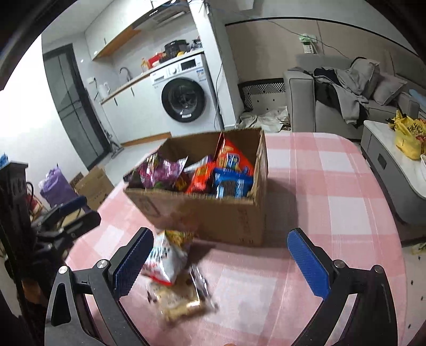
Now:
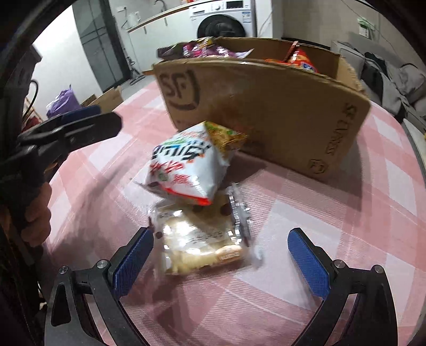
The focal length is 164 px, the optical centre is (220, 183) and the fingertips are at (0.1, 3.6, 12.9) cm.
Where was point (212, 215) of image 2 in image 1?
[182, 285]
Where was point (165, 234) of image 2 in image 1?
[158, 300]
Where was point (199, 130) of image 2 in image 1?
[162, 238]
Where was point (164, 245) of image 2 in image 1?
[158, 307]
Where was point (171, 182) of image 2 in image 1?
[153, 274]
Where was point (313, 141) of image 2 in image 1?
[233, 229]
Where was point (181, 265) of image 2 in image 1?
[170, 316]
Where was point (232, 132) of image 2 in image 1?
[183, 234]
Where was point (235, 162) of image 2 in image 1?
[193, 247]
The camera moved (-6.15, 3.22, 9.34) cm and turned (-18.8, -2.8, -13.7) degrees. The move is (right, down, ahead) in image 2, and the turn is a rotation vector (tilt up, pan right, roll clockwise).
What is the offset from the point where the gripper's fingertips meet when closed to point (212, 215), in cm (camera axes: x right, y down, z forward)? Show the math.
In image 1: (182, 285)
Lens distortion: too large to triangulate
Depth by eye ≈ 13.7 cm
Right of the camera = (x - centre x) * depth / focal length = (212 - 220) * 13.7 / 164 = -0.7 cm
Down from the camera = (y - centre y) * depth / focal length = (215 - 183) * 13.7 / 164 = 2.7 cm
Offset = (right, down, depth) - fingertips = (-0.7, 2.7, 13.7) - (0.1, 3.6, 12.9) = (-0.8, -0.9, 0.8) cm
Between the fingers? maybe
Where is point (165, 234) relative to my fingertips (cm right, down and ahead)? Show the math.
In image 1: (158, 300)
Lens distortion: too large to triangulate
Depth by eye ≈ 13.3 cm
Right of the camera ≈ -4.9 cm
Down from the camera ≈ 4.4 cm
Offset = (right, down, depth) - fingertips = (-4.9, 4.4, 13.3) - (0.1, 3.6, 12.9) = (-5.0, 0.8, 0.4) cm
Between the fingers? maybe
